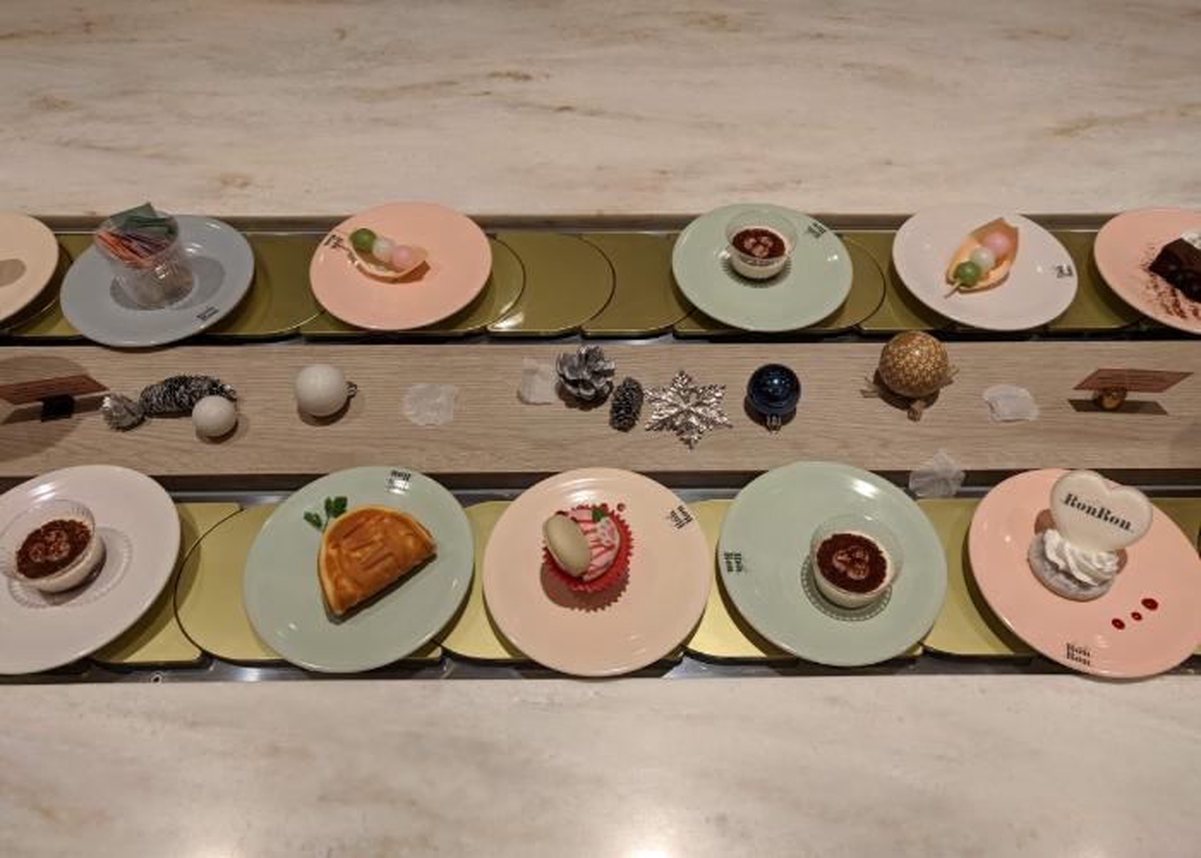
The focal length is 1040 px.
<question>Which has more distance from the camera: the miniature dessert seen at 1086,534 or the spot at 443,332?</question>
<answer>The spot at 443,332.</answer>
<question>Which has more distance from the camera: the spot at 666,398 or the dessert plate seen at 608,611?</question>
<answer>The spot at 666,398.</answer>
<question>Say the depth of the chocolate mousse cup seen at 853,560.</question>
<answer>About 68.2cm.</answer>
<question>How far does the camera sit from the spot at 587,476?</question>
<answer>About 74.0cm.</answer>
<question>How far away does the mint green plate seen at 381,616 sit from the point where this was shot?</question>
<answer>About 68.2cm.</answer>
